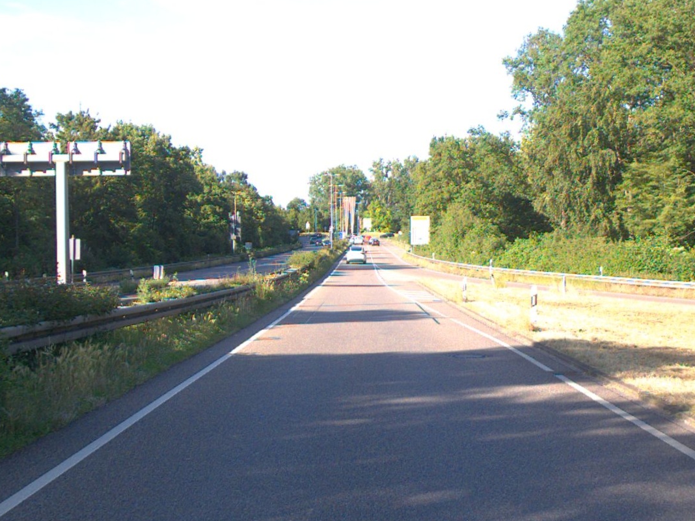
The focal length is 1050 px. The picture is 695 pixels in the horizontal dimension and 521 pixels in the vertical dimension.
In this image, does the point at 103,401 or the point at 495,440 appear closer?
the point at 495,440

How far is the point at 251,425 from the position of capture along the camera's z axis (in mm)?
10049

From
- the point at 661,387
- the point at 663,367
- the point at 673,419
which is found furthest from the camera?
the point at 663,367

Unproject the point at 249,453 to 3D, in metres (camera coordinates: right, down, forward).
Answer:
(-0.79, 1.48, 8.52)

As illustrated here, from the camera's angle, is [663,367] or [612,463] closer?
[612,463]

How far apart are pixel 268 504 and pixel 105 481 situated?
1.44 m

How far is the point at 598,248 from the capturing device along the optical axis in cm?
6398

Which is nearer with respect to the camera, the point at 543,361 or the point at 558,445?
the point at 558,445

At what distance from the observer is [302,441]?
30.0 feet

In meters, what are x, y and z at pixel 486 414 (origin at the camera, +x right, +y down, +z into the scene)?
(1.44, 1.52, 10.87)

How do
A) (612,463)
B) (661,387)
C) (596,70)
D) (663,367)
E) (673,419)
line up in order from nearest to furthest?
(612,463) → (673,419) → (661,387) → (663,367) → (596,70)

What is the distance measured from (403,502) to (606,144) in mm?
70945

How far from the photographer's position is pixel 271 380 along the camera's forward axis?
45.6ft

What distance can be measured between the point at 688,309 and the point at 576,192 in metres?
32.8

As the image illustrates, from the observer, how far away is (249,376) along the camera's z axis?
1416cm

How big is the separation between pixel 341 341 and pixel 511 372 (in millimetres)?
5860

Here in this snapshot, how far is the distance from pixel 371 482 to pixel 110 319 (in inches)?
372

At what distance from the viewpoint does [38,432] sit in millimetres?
9428

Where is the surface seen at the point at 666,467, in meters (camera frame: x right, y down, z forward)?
(2.48, 1.53, 8.08)

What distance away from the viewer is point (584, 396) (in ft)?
40.5

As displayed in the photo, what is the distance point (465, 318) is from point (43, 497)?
22.5m

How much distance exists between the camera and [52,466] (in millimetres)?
8029

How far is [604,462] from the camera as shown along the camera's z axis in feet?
26.9
